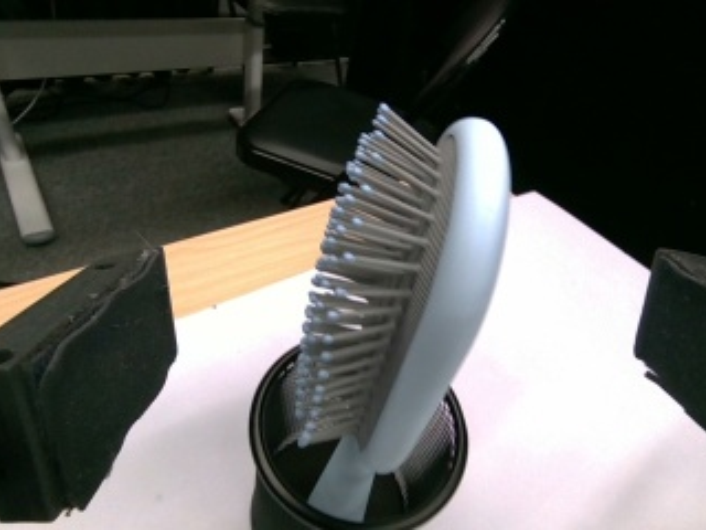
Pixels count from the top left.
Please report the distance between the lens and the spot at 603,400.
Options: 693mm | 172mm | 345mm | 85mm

345mm

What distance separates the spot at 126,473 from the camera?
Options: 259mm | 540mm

259mm

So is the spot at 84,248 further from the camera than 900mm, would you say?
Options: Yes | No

Yes

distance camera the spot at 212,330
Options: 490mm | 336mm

336mm

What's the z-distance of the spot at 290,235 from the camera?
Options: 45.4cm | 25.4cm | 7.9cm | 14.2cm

45.4cm

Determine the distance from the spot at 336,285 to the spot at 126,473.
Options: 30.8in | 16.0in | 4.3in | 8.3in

8.3in

